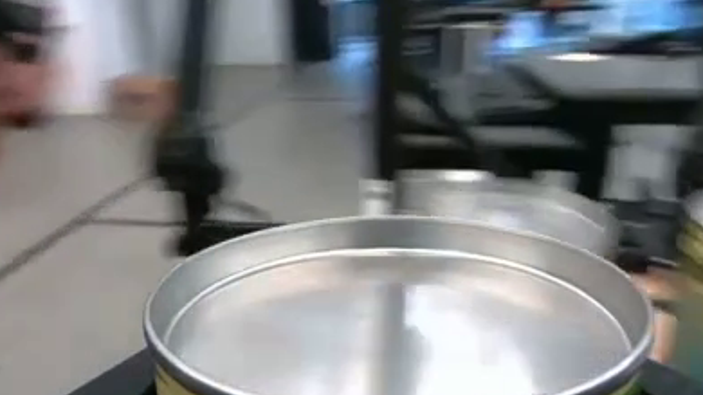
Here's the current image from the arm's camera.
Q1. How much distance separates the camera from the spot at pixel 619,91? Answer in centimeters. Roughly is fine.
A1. About 101cm.

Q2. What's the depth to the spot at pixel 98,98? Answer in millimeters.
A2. The spot at pixel 98,98 sits about 5643mm away.

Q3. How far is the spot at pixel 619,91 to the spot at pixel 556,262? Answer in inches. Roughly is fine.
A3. I get 40in.

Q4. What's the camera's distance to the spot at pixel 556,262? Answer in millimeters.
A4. Around 102mm.

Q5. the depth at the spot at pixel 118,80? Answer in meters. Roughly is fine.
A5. Looks like 5.68m.

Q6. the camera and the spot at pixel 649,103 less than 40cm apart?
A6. nope

